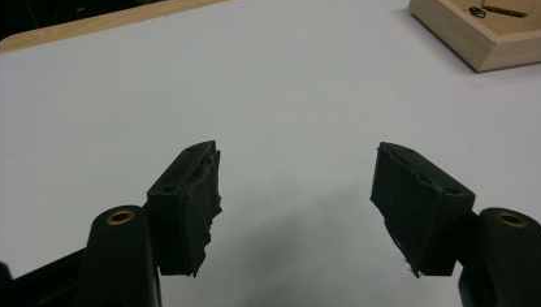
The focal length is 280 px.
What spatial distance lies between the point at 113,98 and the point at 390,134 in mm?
226

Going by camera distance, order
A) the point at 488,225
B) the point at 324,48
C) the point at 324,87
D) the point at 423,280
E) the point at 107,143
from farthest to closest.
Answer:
1. the point at 324,48
2. the point at 324,87
3. the point at 107,143
4. the point at 423,280
5. the point at 488,225

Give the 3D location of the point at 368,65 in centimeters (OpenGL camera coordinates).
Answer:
(8.9, 8.0, -25.5)

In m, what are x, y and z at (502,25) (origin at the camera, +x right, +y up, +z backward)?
(0.235, 0.130, -0.284)

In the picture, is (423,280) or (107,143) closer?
(423,280)

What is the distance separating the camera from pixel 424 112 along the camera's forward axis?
0.214 metres

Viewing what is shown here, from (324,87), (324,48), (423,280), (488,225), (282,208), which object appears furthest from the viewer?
(324,48)

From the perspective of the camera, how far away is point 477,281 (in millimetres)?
63

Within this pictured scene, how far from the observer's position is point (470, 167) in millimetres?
181

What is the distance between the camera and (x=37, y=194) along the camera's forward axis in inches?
7.11

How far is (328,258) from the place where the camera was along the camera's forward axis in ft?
0.486

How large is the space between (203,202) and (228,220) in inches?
3.43

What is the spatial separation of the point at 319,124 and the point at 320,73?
0.210ft

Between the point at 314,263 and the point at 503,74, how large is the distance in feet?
0.773

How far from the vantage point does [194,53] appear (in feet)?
0.916

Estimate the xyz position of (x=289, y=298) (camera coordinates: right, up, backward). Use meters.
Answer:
(0.009, -0.071, -0.137)

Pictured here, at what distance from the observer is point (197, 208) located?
76 mm

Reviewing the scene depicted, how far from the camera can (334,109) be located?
220 mm

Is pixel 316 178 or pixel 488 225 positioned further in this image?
pixel 316 178

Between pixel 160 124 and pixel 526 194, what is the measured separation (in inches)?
9.72

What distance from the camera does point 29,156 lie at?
20.1 centimetres

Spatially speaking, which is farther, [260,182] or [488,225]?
[260,182]

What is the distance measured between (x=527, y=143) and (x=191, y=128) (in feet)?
0.775
